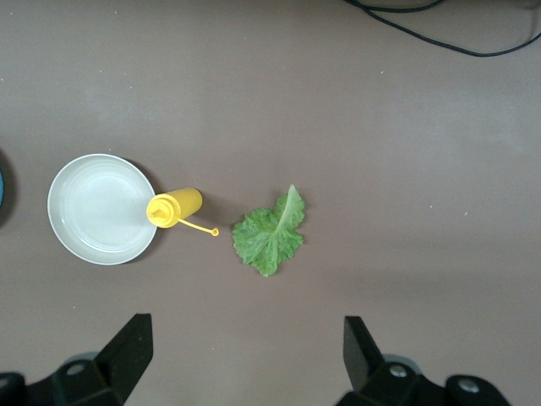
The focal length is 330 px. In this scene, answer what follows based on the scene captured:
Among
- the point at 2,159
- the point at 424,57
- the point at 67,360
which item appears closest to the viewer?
the point at 424,57

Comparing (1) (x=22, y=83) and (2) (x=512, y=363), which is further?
(2) (x=512, y=363)

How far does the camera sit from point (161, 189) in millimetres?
590

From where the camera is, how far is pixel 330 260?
603 millimetres

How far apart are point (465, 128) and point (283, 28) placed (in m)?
0.358

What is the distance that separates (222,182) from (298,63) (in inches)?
9.59

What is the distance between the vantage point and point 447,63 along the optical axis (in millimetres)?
550

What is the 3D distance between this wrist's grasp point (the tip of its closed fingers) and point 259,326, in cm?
49.1

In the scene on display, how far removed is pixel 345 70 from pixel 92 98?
44.3 centimetres

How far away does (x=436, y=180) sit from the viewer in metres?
0.578

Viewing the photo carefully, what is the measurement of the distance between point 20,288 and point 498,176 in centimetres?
91.0

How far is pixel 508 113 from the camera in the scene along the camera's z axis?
0.559 m

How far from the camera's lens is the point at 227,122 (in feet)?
1.875

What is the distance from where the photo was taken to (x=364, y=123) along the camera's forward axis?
0.567 metres

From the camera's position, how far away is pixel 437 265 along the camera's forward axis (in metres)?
0.599

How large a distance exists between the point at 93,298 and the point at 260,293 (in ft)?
1.055

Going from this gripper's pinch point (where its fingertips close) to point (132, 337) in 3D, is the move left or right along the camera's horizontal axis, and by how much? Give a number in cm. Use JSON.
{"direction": "left", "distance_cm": 4.5}

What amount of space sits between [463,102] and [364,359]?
58.1 centimetres

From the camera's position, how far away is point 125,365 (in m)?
0.122

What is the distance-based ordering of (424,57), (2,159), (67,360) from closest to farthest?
(424,57)
(2,159)
(67,360)

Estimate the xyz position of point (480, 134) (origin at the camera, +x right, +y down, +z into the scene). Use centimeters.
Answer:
(36.3, -12.3, 56.5)

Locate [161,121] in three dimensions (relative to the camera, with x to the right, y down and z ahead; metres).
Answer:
(-0.196, -0.146, 0.574)

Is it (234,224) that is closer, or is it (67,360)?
(234,224)

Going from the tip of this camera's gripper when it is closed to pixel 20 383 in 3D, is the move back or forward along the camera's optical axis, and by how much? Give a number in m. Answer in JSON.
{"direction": "back", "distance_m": 0.051}

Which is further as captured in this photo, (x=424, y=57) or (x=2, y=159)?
(x=2, y=159)

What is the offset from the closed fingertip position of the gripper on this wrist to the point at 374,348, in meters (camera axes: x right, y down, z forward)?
(0.048, -0.007, -0.045)

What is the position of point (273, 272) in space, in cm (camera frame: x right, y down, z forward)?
(0.2, 12.4, 59.2)
